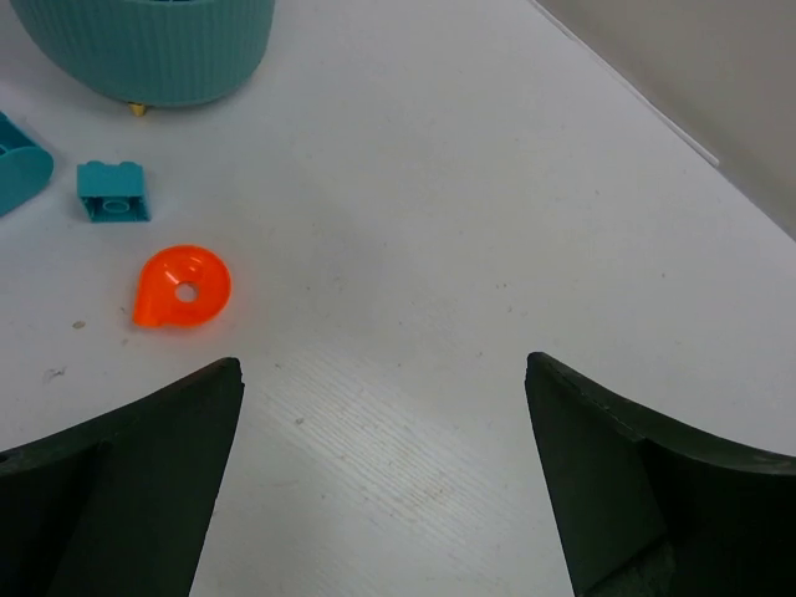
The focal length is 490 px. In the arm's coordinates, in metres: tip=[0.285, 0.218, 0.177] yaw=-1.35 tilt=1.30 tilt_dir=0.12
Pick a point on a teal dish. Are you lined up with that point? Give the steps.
Teal dish: at (151, 52)
Going straight down, the gripper lands at: (303, 435)
Offset right in the picture ~ -0.104 m
Offset up in the picture ~ 0.181 m
Picture right, in the arm's axes = (cos(yaw), sin(yaw)) = (cos(-1.35), sin(-1.35)) = (0.219, -0.976)
Picture up, in the arm's axes = (-sin(yaw), cos(yaw)) = (0.976, 0.219)
Move = offset right * picture right + offset up * picture up = -0.104 * (0.219, -0.976) + 0.181 * (0.976, 0.219) = (0.154, 0.141) m
New position = tip + move = (0.285, 0.218) + (0.154, 0.141) = (0.439, 0.359) m
Length of the move = sqrt(0.154**2 + 0.141**2) = 0.209 m
Lined up (within 0.02 m)? 0.209 >= 0.02, so no
